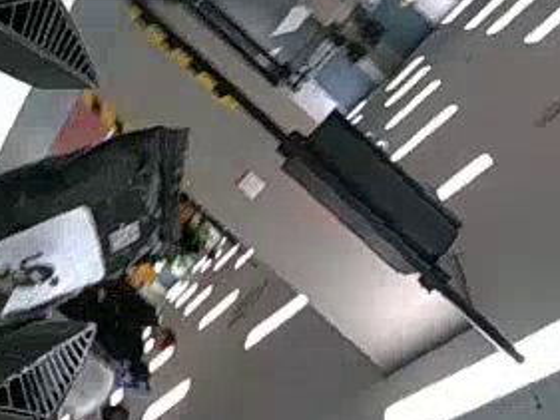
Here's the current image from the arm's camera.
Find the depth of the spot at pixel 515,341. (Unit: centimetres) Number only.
229.3

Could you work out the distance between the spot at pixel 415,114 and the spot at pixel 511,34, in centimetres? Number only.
176.1

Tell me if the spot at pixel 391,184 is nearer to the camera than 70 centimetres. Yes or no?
No.

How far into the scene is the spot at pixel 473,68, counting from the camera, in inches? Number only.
274.3

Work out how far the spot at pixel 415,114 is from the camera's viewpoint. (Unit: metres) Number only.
7.375

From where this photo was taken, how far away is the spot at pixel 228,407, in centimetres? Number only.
443.2

